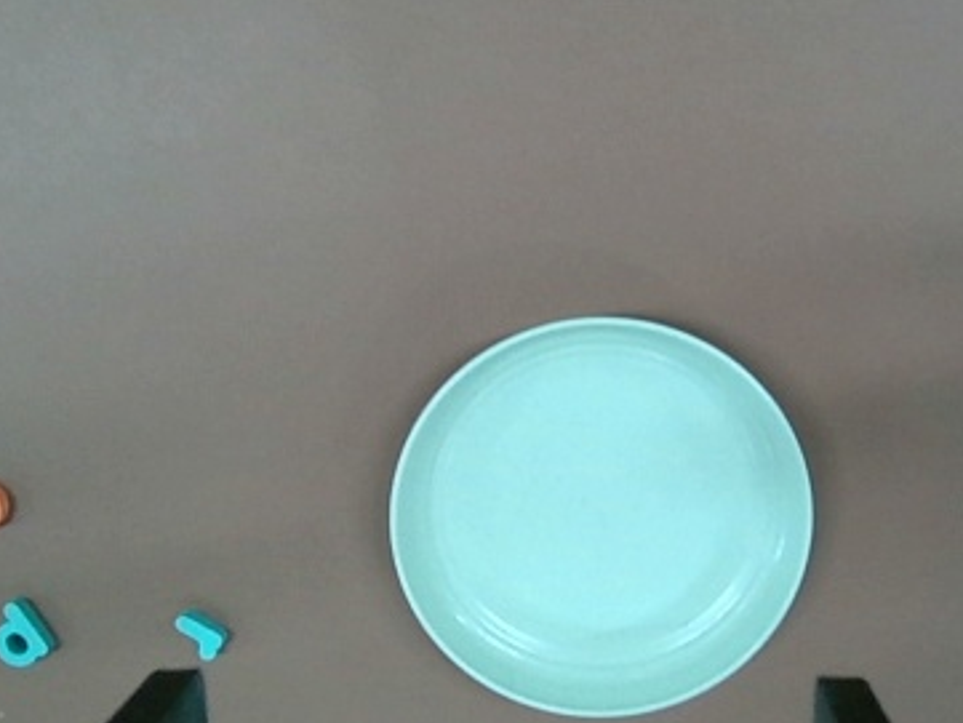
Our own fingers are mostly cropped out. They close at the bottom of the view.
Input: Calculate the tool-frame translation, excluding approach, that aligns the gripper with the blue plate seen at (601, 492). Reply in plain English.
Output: Shift 2.0 cm to the right and 6.1 cm down.
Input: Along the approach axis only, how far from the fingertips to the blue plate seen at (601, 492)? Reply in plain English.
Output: Approx. 33.4 cm.
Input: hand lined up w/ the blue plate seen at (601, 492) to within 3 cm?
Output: No.
